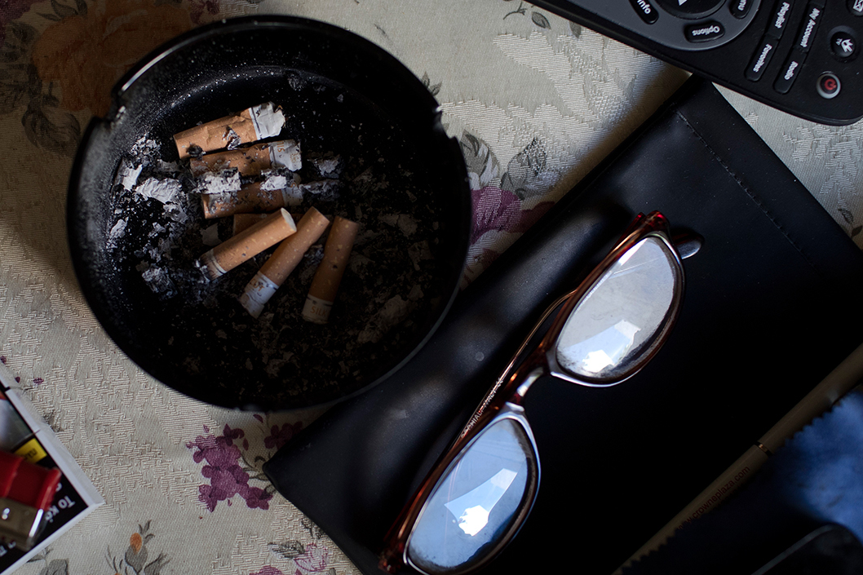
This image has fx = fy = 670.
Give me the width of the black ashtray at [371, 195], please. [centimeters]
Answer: 11.4 cm
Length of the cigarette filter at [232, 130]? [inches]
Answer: 1.3 in
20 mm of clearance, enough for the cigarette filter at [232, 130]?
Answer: Yes
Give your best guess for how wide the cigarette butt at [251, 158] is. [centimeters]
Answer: 0.8 cm
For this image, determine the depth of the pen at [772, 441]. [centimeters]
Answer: 19.5 cm
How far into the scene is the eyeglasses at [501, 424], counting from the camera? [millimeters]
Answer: 196 mm
